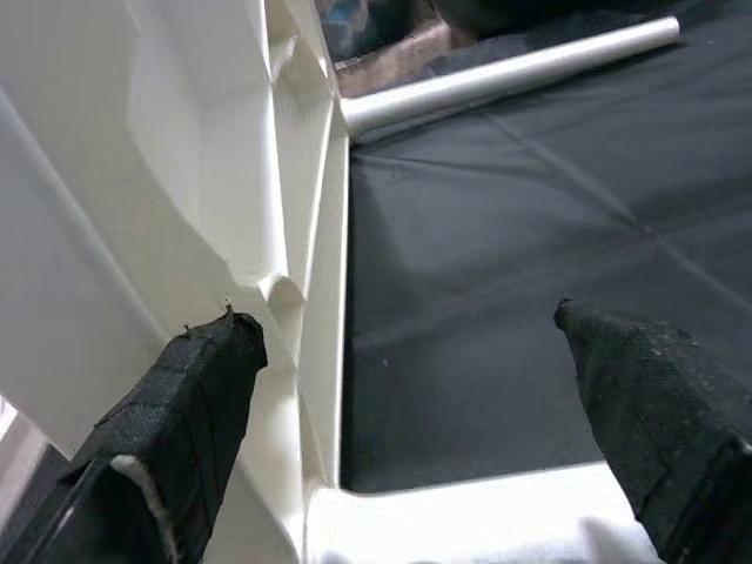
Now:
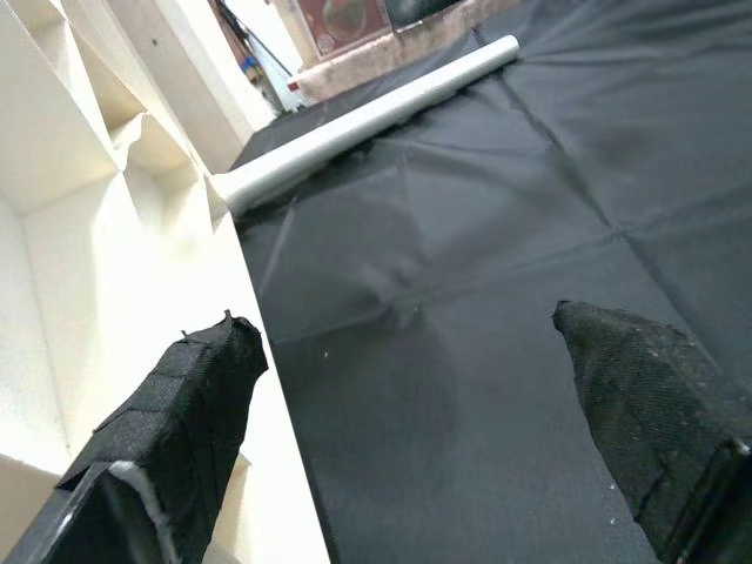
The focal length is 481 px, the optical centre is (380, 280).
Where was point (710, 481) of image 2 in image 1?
on the gripper
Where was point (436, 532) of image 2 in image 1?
hidden
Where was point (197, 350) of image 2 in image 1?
on the gripper
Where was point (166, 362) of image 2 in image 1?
on the gripper
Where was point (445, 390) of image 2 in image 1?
hidden
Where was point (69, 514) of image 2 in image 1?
on the gripper
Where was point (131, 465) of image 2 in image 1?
on the gripper
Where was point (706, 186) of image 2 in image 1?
out of view
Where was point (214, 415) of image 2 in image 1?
on the gripper
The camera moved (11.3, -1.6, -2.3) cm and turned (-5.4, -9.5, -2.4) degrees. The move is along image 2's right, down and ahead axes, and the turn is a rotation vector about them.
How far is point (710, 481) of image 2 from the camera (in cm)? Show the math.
In image 1: it moves with the camera, so can't triangulate
Estimated depth: about 6.0 cm
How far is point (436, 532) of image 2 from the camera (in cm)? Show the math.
In image 1: hidden, so can't triangulate
Estimated depth: about 18.9 cm
